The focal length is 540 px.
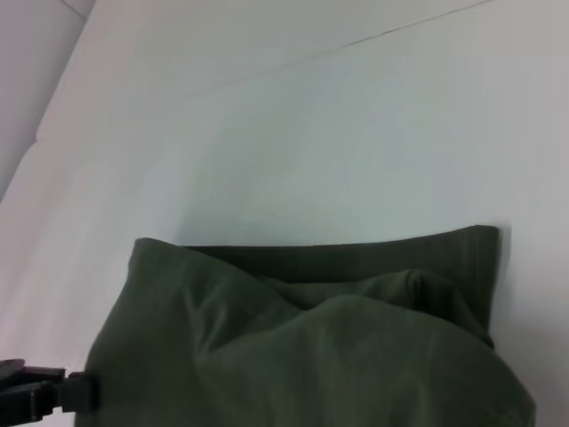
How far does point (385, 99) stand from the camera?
349 mm

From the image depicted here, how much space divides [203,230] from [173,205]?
56 mm

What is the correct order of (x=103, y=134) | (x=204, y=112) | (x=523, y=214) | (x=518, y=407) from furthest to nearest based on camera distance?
(x=103, y=134) → (x=204, y=112) → (x=523, y=214) → (x=518, y=407)

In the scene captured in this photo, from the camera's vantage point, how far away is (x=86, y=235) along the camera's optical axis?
54.7 centimetres

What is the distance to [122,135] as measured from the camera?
595mm

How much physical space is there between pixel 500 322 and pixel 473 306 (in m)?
0.015

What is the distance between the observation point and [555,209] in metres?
0.245

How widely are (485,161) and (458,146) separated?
0.020 metres

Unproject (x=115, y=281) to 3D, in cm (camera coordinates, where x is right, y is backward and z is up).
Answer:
(-15.1, -47.0, -5.8)

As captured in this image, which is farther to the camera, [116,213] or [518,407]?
[116,213]

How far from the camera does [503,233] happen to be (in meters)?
0.256

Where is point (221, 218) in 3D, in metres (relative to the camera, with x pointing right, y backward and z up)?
(-0.052, -0.409, -0.003)

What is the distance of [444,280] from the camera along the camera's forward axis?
10.31 inches

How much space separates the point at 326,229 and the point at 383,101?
9.2 cm

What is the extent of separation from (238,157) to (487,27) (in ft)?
0.664

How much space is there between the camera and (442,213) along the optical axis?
28.3cm

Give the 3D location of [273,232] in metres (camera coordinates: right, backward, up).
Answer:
(-0.011, -0.364, -0.012)

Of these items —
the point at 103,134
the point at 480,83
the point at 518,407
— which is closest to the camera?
the point at 518,407

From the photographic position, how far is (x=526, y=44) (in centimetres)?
29.6

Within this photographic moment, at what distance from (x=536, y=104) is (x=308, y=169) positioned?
0.486 feet

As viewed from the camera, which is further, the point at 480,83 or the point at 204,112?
the point at 204,112

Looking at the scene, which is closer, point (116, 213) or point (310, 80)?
point (310, 80)

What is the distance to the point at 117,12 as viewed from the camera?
0.778 metres
